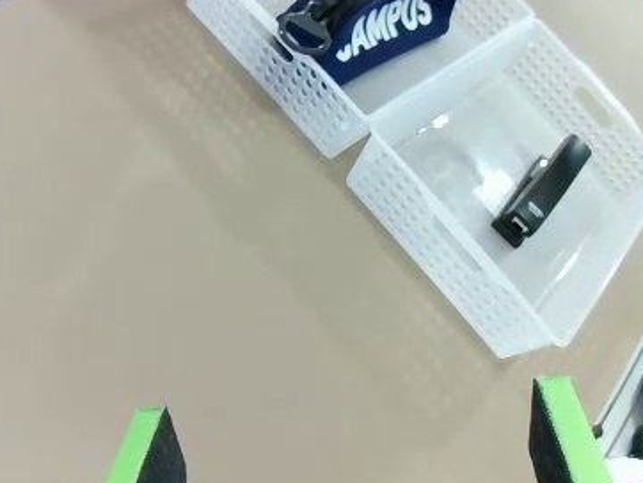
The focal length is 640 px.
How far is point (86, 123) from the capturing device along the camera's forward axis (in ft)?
1.483

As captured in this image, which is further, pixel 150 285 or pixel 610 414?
pixel 610 414

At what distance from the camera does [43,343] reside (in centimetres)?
37.6

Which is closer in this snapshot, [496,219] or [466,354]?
[466,354]

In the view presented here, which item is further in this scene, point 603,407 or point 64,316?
point 603,407

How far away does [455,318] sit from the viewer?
1.649 feet

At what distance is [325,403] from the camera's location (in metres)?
0.431

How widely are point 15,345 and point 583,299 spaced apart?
415 mm

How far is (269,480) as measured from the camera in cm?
39.4

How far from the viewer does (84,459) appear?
0.355 meters

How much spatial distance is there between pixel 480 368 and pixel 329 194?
182 millimetres

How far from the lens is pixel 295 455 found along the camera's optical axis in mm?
408

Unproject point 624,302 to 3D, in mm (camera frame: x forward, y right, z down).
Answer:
(591, 301, 61)

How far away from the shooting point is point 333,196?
1.668ft

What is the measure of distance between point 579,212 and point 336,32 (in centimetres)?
31.0

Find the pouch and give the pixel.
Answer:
(375, 13)

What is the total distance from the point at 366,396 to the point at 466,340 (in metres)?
0.103

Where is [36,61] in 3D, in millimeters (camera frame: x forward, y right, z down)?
(458, -222, -141)
